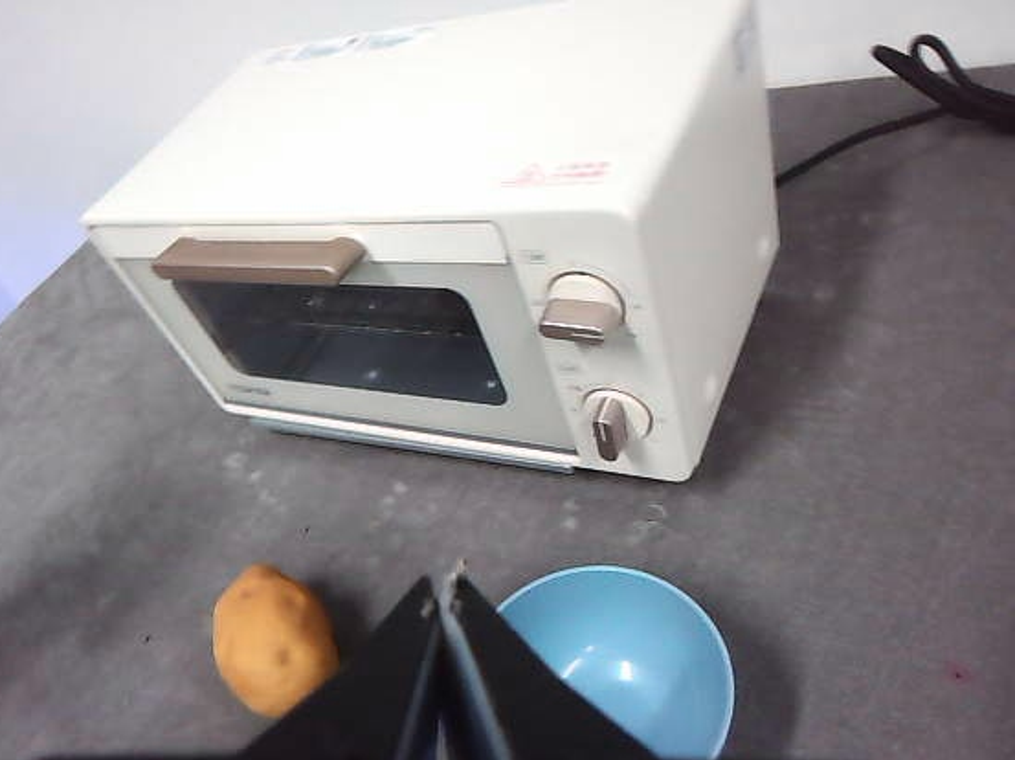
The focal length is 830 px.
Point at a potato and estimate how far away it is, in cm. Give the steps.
Position in the image: (274, 637)
Opposite edges: (227, 683), (316, 595)
Span in the image = √((316 − 227)² + (683 − 595)²) = 125 px
Physical span ≈ 6.4 cm
Depth = focal length × physical span / span in the image = 830 × 6.4 / 125 = 42.5 cm
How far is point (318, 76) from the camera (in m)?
0.532
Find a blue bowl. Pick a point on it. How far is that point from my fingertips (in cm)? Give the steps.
Where the fingertips would meet: at (442, 597), depth ≈ 13.4 cm
Blue bowl: at (626, 656), depth ≈ 41.1 cm
Forward = object depth − fingertip depth = 41.1 − 13.4 = 27.7 cm
Right of the fingertips ≈ 9.1 cm
Down from the fingertips ≈ 8.2 cm
Straight-line distance = √(forward² + right² + down²) = √(27.7² + 9.1² + 8.2²) = 30.3 cm
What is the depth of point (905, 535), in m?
0.416
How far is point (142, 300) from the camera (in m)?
0.560
